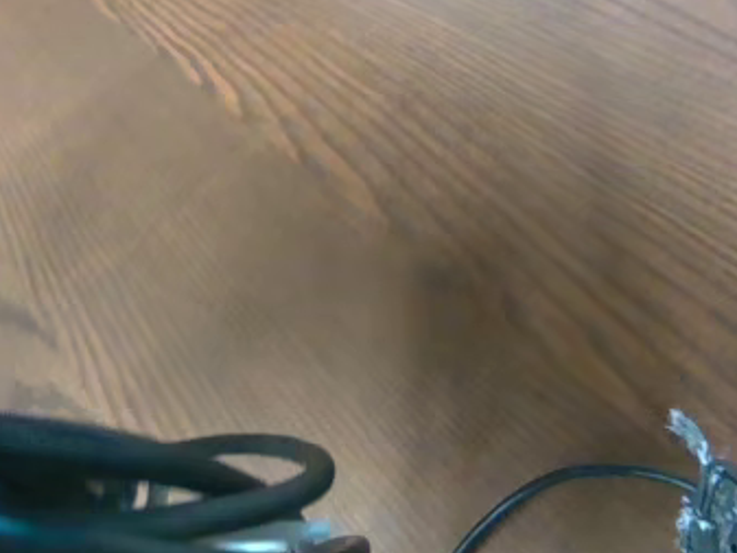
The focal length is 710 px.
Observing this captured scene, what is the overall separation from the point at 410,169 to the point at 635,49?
14.6 cm

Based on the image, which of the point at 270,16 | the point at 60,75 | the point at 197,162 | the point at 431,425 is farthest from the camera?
the point at 60,75

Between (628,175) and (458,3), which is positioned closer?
(628,175)

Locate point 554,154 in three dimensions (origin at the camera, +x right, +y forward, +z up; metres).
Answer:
(0.099, 0.382, 0.066)

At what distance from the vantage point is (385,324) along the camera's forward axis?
0.354 meters

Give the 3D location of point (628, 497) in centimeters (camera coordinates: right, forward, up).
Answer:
(10.0, 27.4, -8.5)

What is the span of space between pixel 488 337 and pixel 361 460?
81 millimetres

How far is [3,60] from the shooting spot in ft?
2.136

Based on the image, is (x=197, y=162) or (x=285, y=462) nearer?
(x=285, y=462)

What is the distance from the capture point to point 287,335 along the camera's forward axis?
370mm

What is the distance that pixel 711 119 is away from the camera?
1.188 feet

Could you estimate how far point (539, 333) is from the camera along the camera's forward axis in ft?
1.067

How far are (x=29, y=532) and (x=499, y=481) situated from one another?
0.235 meters

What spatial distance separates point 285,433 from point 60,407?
14.3 centimetres

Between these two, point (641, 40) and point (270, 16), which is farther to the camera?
point (270, 16)

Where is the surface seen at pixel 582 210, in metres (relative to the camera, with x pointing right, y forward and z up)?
(0.107, 0.355, 0.033)

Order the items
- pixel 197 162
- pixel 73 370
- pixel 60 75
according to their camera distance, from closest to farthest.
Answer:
pixel 73 370
pixel 197 162
pixel 60 75

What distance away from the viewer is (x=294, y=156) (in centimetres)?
44.8

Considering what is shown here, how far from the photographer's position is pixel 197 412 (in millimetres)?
361

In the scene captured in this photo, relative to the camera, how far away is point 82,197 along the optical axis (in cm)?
49.4

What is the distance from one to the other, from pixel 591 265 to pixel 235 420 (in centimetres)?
18.8

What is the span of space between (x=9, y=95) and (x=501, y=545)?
559 millimetres

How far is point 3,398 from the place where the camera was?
0.410 metres
